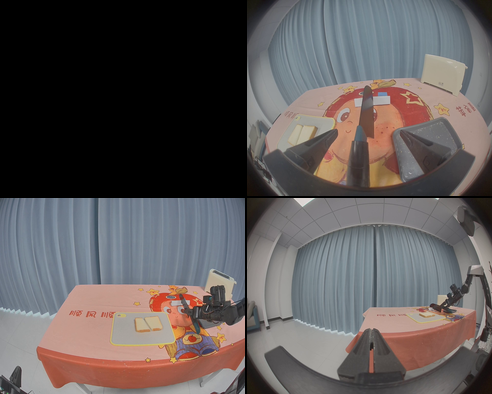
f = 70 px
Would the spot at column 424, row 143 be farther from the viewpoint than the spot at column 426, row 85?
No.
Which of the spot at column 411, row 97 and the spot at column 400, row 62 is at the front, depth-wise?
The spot at column 411, row 97.
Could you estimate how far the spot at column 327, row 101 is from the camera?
Roughly 28.3 cm.
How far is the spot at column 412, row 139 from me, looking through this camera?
Roughly 6.5 cm.
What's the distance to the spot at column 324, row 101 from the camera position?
Roughly 28.8 cm.
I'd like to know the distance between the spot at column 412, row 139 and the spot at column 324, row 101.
Roughly 35.5 cm.
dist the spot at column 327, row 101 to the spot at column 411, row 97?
Roughly 36.0 cm.
